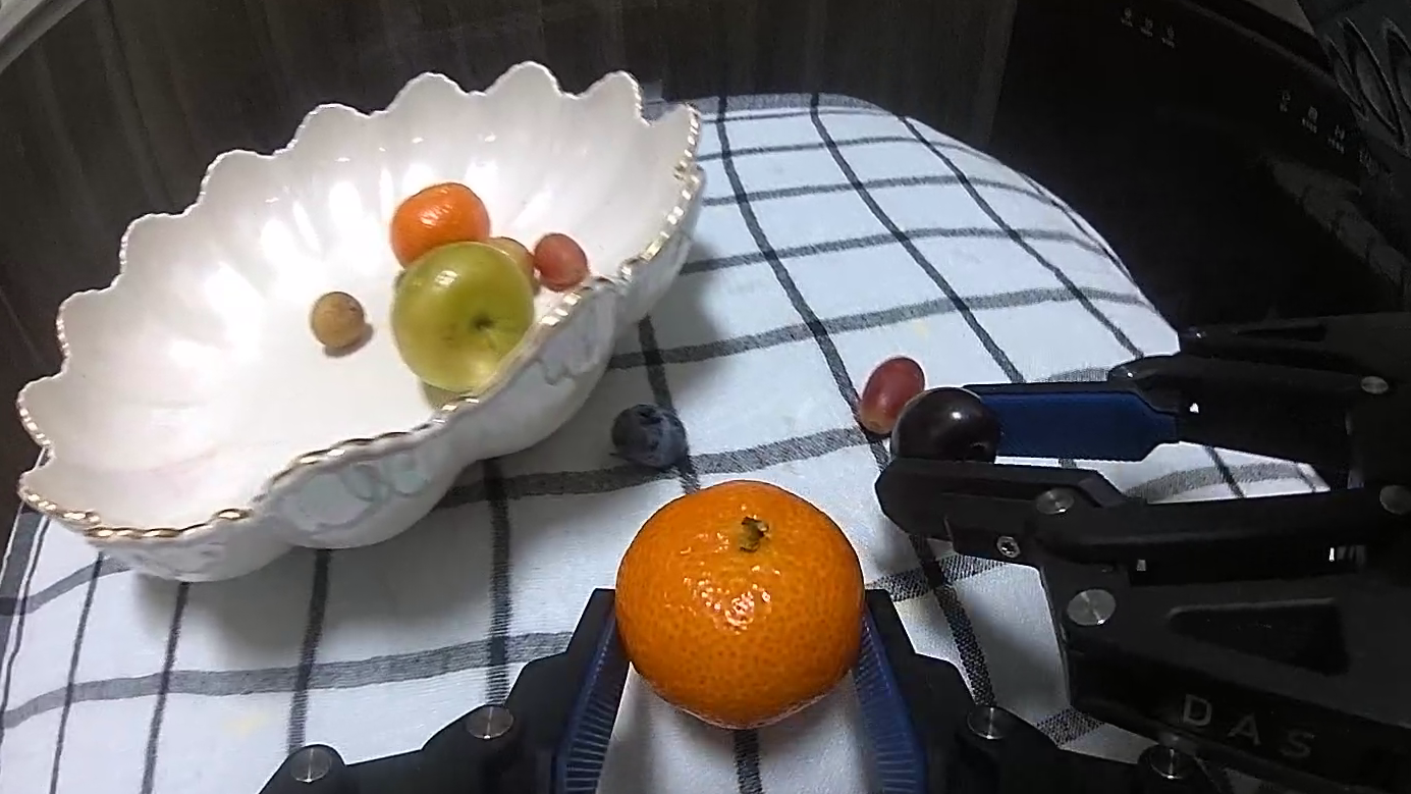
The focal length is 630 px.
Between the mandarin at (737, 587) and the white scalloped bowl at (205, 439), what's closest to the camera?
The mandarin
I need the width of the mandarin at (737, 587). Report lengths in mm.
44 mm
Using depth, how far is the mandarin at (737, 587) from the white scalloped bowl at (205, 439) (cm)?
22.1 cm
